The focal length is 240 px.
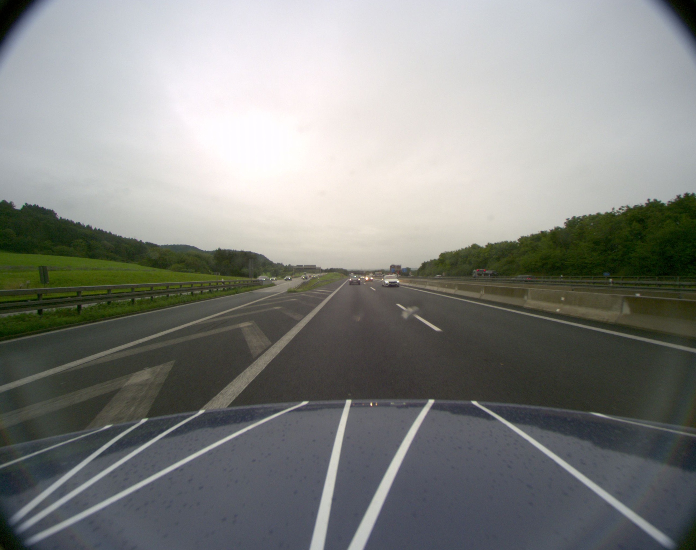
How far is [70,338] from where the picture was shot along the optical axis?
285 inches

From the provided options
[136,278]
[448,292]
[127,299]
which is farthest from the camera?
[136,278]

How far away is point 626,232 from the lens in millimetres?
40022

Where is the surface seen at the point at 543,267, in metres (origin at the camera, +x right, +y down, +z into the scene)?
(44.44, -2.35, 55.96)

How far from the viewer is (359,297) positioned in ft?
58.1

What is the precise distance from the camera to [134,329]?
8294 mm

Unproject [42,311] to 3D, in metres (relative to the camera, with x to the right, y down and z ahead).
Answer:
(-10.75, 1.19, 8.54)

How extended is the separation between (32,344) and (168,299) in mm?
8719

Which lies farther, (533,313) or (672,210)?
(672,210)

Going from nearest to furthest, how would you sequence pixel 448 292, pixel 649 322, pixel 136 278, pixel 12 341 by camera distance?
1. pixel 649 322
2. pixel 12 341
3. pixel 448 292
4. pixel 136 278

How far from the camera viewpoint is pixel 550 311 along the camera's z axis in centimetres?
882

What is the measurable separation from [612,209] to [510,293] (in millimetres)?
56997

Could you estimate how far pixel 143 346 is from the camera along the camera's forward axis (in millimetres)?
6193

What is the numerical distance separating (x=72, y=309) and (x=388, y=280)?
87.8 feet

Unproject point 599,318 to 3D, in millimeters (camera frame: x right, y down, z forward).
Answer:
(7294, 1194, 7122)

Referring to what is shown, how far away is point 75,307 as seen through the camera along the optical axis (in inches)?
380

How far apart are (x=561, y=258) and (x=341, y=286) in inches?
1930

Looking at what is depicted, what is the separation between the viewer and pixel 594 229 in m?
45.7

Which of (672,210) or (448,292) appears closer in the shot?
(448,292)

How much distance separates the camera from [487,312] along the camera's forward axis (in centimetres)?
1010

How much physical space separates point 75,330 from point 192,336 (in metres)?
4.84

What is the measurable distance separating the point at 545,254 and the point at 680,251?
2136 centimetres

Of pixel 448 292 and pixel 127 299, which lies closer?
pixel 127 299
